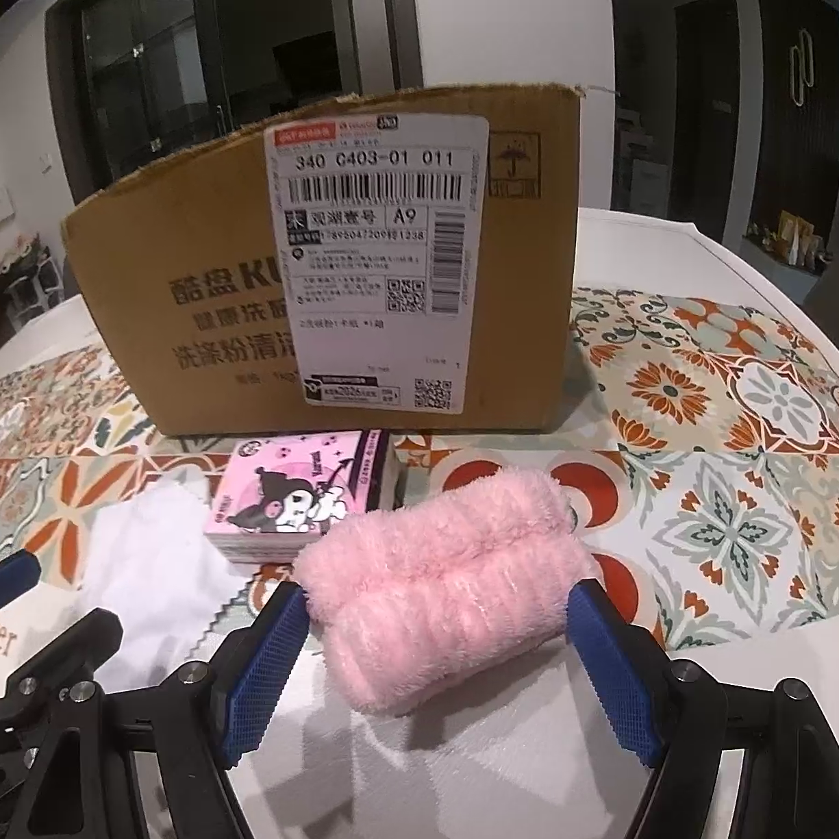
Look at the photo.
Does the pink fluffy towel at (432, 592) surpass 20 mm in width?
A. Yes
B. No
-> A.
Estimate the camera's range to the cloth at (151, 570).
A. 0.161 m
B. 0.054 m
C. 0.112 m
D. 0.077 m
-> A.
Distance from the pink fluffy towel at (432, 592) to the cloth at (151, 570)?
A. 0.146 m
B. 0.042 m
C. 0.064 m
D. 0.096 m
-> A.
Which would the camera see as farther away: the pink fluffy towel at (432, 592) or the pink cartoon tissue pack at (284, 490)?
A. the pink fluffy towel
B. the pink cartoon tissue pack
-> B.
